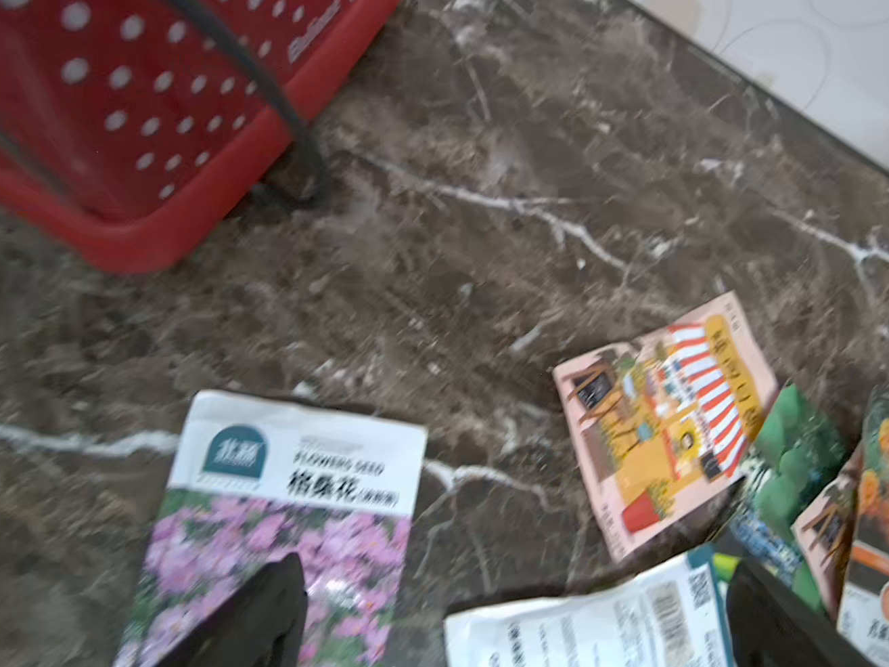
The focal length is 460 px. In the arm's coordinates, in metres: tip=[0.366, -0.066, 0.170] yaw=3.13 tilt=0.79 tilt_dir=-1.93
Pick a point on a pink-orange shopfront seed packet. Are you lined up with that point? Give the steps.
Pink-orange shopfront seed packet: pixel (666, 399)
Where the gripper would land, going straight down: (412, 511)
Offset right in the picture ≈ 0.163 m
Offset up in the picture ≈ 0.060 m
Picture right, in the arm's axes = (cos(yaw), sin(yaw)) = (cos(3.13), sin(3.13)) = (-1.000, 0.012)
Picture up, in the arm's axes = (-sin(yaw), cos(yaw)) = (-0.012, -1.000)
Move = offset right × picture right + offset up × picture up = 0.163 × (-1.000, 0.012) + 0.060 × (-0.012, -1.000) = (-0.164, -0.058) m
New position = tip + move = (0.366, -0.066) + (-0.164, -0.058) = (0.202, -0.124) m
Distance to move = √((-0.164)² + (-0.058)²) = 0.174 m
Lined up (within 0.02 m)? 0.174 ≥ 0.02, so no
